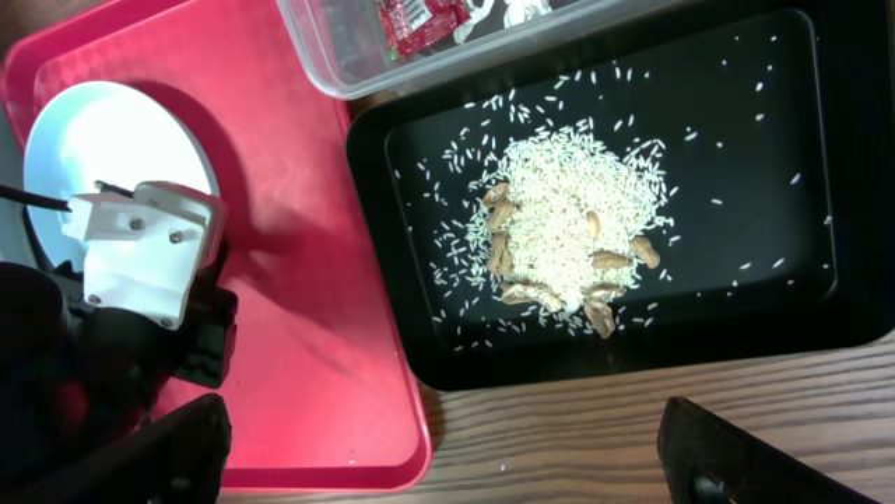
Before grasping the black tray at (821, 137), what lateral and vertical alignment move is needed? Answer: Right by 204 mm and up by 26 mm.
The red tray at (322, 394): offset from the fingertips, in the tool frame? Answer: Left by 101 mm, down by 192 mm and forward by 219 mm.
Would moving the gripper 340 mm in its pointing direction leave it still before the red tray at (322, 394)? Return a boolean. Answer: False
